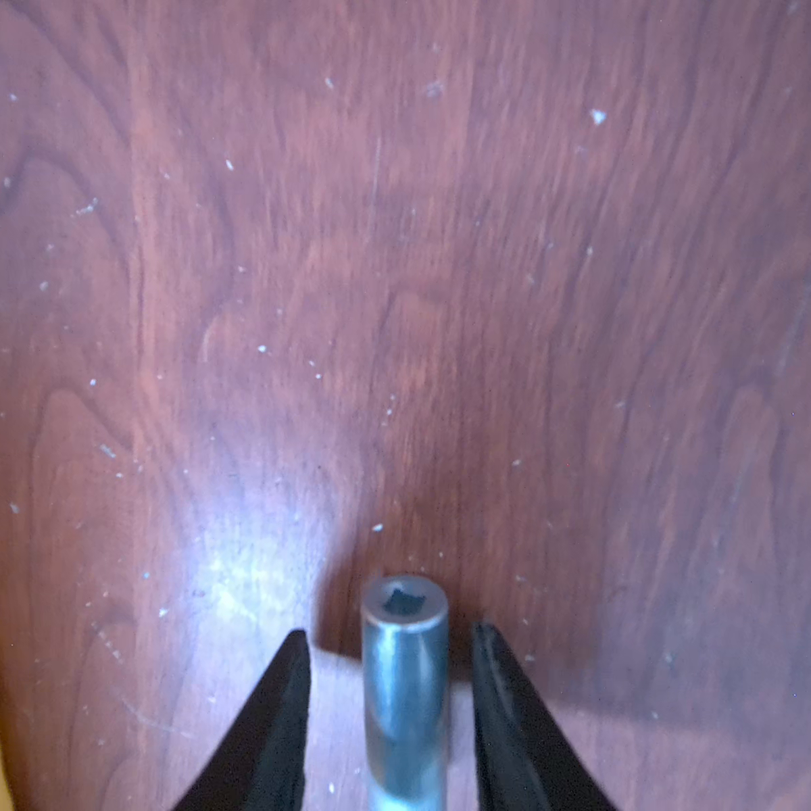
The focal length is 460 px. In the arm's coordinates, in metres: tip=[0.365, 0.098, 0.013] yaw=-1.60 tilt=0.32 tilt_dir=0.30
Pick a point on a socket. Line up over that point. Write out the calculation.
Socket: at (406, 674)
Going straight down, the gripper lands at: (404, 660)
Error right in the picture ≈ 0.001 m
Error up in the picture ≈ 0.006 m, after correcting for the viewing angle (in raw pixels, the point is below the landing spot)
Picture right, in the arm's axes = (cos(yaw), sin(yaw)) = (cos(-1.60), sin(-1.60)) = (-0.029, -1.000)
Picture up, in the arm's axes = (-sin(yaw), cos(yaw)) = (1.000, -0.029)
Move = error right · picture right + error up · picture up = 0.001 · (-0.029, -1.000) + 0.006 · (1.000, -0.029) = (0.006, -0.001) m
Target = tip + move = (0.365, 0.098) + (0.006, -0.001) = (0.371, 0.097) m
Length of the move = √(0.006² + (-0.001)²) = 0.006 m
Lined up to begin with (within 0.02 m)? 0.006 < 0.02, so yes
